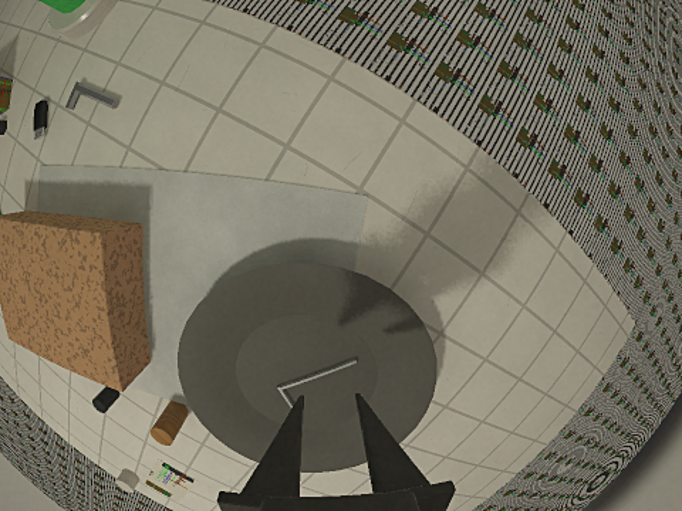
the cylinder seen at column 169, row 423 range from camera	19.8 cm
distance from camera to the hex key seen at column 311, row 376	21.4 cm
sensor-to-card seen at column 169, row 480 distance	25.3 cm
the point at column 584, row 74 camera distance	92.1 cm
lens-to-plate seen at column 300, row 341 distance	21.1 cm
